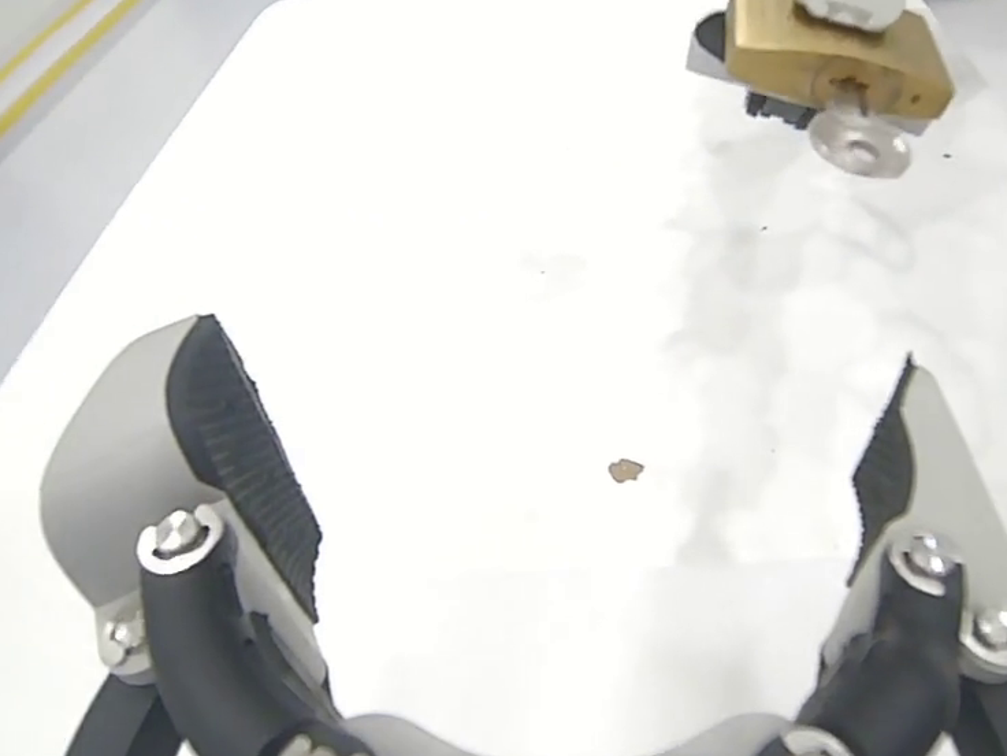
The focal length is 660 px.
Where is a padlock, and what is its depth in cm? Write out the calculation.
Pixel: (833, 48)
Opposite edges: (724, 22), (954, 82)
Span in pixels = sqrt((954 - 724)**2 + (82 - 22)**2) = 238 px
Physical span ~ 4.7 cm
Depth = focal length * physical span / span in pixels = 660 * 4.7 / 238 = 13.0 cm
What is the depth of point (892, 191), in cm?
35.7
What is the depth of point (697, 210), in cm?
36.8
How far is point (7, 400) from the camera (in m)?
0.347
